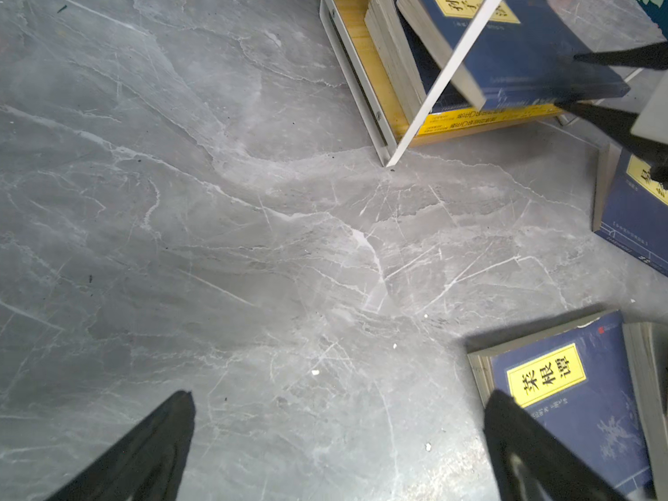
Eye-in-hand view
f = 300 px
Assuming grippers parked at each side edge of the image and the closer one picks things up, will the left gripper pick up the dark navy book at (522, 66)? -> No.
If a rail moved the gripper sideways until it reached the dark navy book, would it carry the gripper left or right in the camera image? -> Right.
